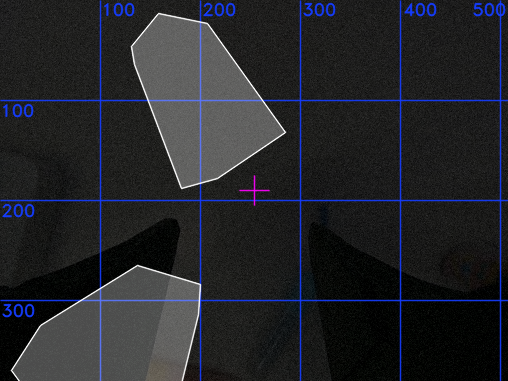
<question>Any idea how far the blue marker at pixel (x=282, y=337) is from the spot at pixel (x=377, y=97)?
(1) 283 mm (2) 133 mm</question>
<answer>1</answer>
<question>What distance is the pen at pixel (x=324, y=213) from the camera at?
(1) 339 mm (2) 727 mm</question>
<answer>1</answer>
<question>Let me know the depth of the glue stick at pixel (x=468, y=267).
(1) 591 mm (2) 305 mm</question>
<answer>2</answer>
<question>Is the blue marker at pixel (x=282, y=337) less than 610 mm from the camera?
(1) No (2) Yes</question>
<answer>2</answer>
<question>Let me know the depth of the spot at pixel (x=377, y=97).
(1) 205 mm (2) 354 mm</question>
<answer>2</answer>
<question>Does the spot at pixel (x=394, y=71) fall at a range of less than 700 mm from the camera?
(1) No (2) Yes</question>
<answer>2</answer>
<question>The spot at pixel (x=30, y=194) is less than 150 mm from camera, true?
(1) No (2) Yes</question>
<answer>1</answer>
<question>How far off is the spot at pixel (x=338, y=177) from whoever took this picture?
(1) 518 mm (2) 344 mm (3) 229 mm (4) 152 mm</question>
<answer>2</answer>
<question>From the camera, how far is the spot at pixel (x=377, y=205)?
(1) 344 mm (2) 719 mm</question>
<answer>1</answer>
